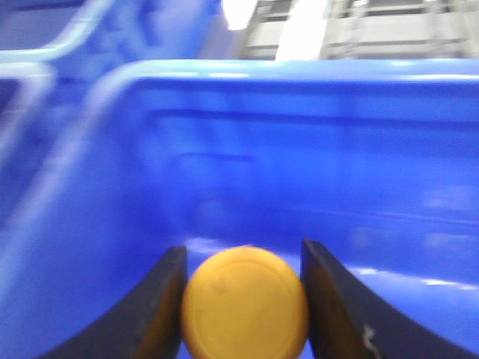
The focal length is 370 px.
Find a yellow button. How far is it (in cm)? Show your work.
Location: (245, 304)
Edge pixels: (182, 302), (306, 302)
Span in pixels = 306 - 182 = 124 px
Physical span ≈ 3.4 cm
Distance = focal length × physical span / span in pixels = 370 × 3.4 / 124 = 10.1 cm
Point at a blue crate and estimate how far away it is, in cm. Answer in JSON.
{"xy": [208, 156], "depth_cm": 26.0}
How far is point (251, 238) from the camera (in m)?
0.30
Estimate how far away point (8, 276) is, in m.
0.15
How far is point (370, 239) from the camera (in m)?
0.28
